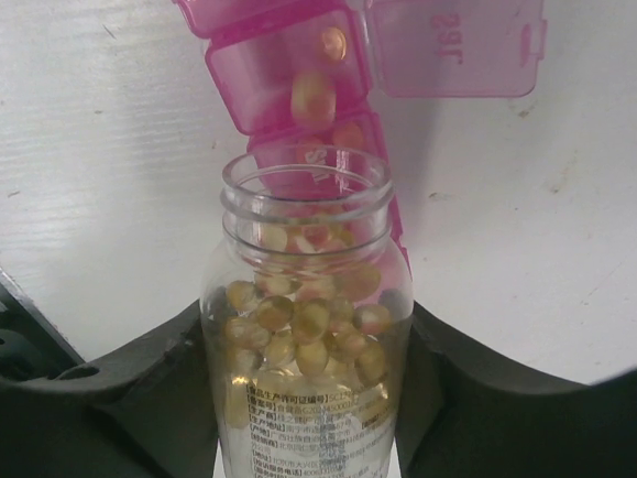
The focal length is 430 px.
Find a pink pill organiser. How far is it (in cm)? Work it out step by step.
Pixel: (462, 36)
Edge pixels: (207, 65), (537, 65)
Apparent size = 537 - 207 = 330 px
Real size ≈ 7.8 cm
Depth = focal length × real size / apparent size = 430 × 7.8 / 330 = 10.2 cm
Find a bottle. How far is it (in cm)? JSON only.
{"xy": [306, 301], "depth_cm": 8.7}
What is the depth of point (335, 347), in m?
0.090
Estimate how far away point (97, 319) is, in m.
0.210
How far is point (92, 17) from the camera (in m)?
0.118
